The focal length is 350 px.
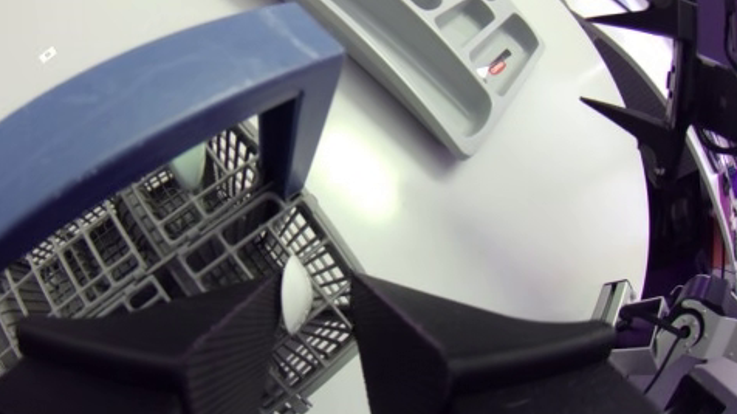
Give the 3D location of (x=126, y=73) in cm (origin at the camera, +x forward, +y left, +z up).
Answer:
(3.6, 3.2, 1.8)

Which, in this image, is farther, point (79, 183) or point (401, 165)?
point (401, 165)

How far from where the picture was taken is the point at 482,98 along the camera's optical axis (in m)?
0.333

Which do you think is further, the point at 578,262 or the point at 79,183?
the point at 578,262

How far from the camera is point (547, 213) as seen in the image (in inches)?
14.19

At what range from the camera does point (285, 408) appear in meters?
0.115

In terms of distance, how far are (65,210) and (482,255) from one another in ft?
1.039

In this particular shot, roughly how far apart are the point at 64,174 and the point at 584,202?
0.486 m

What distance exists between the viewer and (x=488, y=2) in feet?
1.239

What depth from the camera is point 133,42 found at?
0.804 feet

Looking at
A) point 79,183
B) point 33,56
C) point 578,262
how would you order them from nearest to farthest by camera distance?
point 79,183, point 33,56, point 578,262

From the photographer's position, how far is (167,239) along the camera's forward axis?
0.113 meters

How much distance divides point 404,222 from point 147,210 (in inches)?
8.26

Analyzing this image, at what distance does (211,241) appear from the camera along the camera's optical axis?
12.0 cm

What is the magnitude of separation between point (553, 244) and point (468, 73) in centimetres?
20.4

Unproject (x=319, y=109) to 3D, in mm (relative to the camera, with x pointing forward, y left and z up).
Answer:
(74, 10, 21)

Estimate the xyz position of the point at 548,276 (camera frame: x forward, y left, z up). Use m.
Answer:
(0.337, -0.195, -0.075)

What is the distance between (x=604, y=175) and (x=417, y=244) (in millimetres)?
354

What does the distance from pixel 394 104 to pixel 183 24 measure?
0.220 metres

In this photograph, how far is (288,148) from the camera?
0.287ft

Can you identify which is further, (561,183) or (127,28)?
(561,183)

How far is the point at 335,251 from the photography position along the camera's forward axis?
0.138 m

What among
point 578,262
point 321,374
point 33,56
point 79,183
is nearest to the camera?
point 79,183
